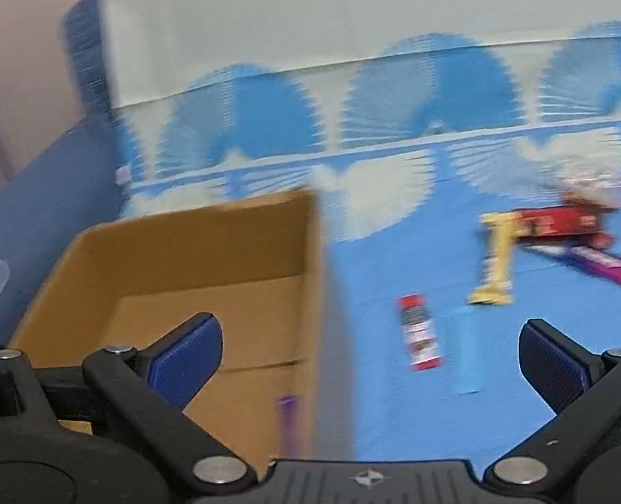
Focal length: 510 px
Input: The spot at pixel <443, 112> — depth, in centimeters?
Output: 71.2 cm
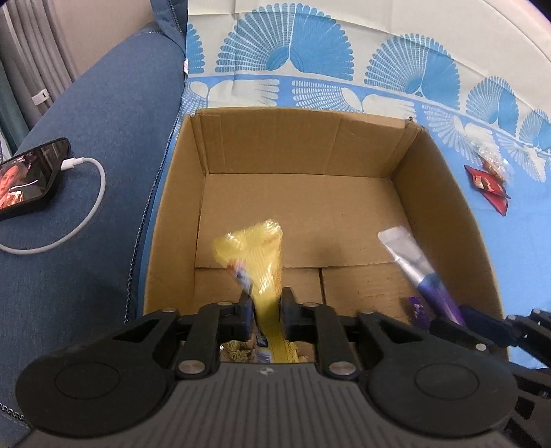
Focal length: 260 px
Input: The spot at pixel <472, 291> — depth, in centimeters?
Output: 18.6 cm
